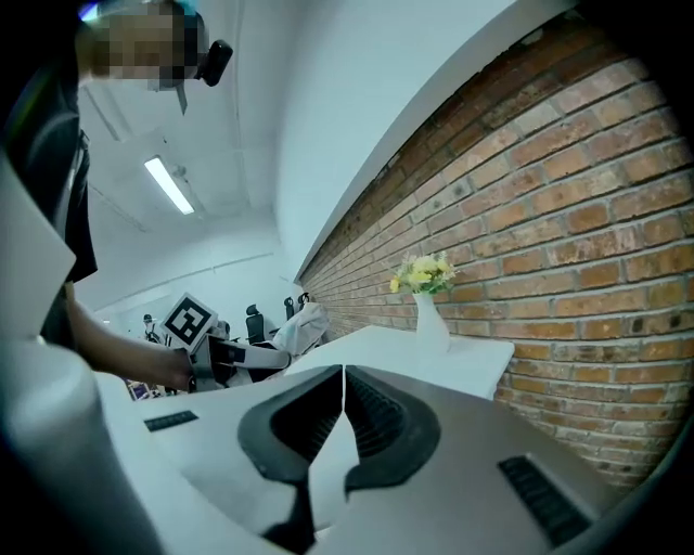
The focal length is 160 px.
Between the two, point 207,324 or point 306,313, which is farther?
point 306,313

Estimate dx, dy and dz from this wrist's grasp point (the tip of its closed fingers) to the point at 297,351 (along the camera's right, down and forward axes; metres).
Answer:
(-0.074, 0.062, 0.138)

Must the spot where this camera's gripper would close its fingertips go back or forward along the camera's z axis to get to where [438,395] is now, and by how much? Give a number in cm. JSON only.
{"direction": "back", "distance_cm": 4.2}

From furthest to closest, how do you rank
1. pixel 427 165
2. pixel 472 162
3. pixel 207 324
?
pixel 427 165, pixel 472 162, pixel 207 324

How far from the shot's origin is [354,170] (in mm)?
553

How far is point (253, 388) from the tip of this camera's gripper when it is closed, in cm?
5.7

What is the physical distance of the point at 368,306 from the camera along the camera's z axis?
1.00 m

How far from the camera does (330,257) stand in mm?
1364

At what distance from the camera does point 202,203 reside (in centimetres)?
213.6

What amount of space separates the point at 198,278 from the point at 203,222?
113.3cm

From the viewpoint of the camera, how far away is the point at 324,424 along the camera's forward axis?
0.08 metres

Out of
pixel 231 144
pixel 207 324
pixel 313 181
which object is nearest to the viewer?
pixel 207 324

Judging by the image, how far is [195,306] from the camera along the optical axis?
0.17 metres

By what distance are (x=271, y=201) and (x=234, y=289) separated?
184.5cm

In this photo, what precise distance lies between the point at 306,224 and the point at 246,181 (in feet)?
6.38

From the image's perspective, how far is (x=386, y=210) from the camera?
2.170 ft

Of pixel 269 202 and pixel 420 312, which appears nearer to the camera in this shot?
pixel 420 312

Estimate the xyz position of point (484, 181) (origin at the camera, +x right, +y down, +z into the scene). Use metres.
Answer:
(0.348, -0.252, 0.309)

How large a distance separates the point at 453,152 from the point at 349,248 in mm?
763

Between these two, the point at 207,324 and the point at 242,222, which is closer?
the point at 207,324

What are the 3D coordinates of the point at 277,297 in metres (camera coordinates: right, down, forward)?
(-1.301, 0.324, 2.854)

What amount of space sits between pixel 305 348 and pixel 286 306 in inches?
107.54

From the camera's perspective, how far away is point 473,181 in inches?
13.16

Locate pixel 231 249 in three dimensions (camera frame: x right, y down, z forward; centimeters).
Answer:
(-219.8, -56.9, 268.7)

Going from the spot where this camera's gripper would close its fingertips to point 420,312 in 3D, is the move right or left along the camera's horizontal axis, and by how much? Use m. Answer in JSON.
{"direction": "right", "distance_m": 0.227}

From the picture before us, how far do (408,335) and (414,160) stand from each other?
681 mm

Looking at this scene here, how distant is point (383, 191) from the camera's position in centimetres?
64.1
